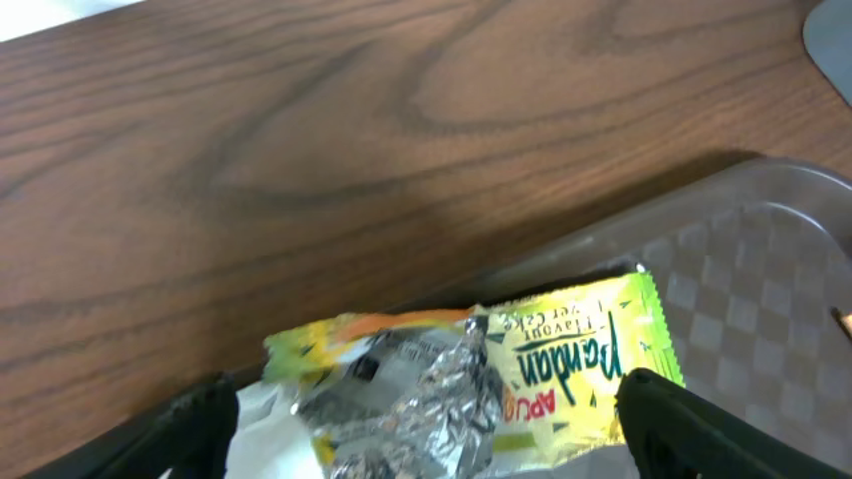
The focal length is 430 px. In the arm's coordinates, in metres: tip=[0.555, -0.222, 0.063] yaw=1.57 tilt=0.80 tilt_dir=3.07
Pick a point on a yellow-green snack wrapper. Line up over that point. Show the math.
Yellow-green snack wrapper: pixel (573, 334)
Going straight down, the gripper lands at: (414, 393)
Gap right in the picture: about 0.056 m
Gap up in the picture: about 0.021 m
Picture right, in the arm's axes = (cos(yaw), sin(yaw)) = (cos(1.57), sin(1.57)) = (0.001, 1.000)
Picture up, in the arm's axes = (-sin(yaw), cos(yaw)) = (-1.000, 0.001)
Move = gap right * picture right + gap up * picture up = 0.056 * (0.001, 1.000) + 0.021 * (-1.000, 0.001) = (-0.021, 0.056) m
New position = tip + move = (0.555, -0.222) + (-0.021, 0.056) = (0.534, -0.166) m
Distance to move = sqrt((-0.021)^2 + 0.056^2) = 0.060 m
Lined up to begin with (within 0.02 m)? 0.060 >= 0.02, so no
